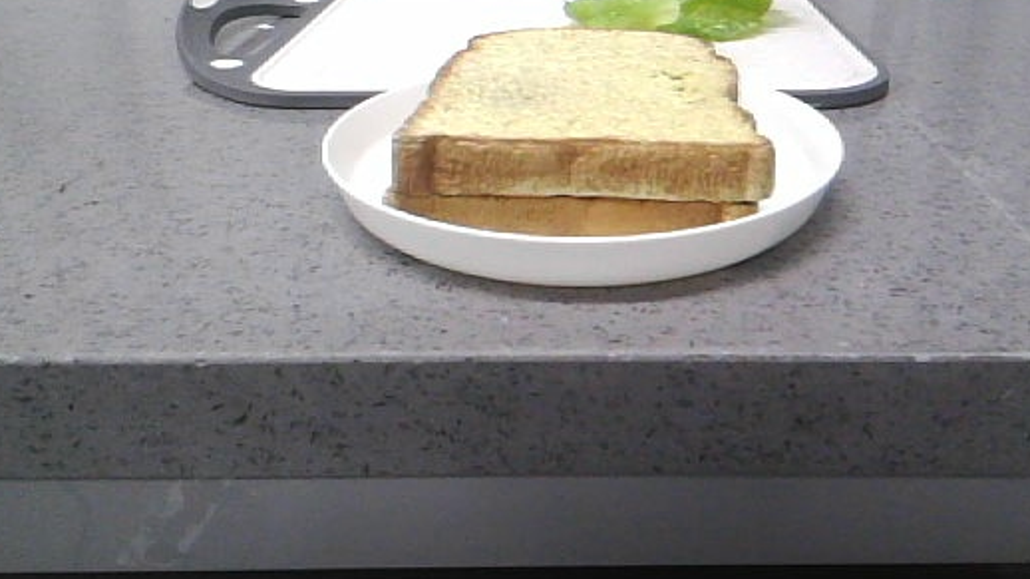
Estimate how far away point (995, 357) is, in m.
0.260
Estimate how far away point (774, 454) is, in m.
0.272
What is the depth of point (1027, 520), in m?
0.308
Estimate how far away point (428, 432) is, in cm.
26.8
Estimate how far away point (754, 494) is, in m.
0.302
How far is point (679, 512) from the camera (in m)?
0.304
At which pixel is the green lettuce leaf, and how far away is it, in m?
(714, 4), 0.545 m
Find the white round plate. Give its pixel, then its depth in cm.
(364, 142), 37.8 cm
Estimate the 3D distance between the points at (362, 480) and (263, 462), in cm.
3.7
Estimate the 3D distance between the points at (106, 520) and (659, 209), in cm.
19.5
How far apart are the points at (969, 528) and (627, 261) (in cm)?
14.2
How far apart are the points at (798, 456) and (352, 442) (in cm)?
12.3
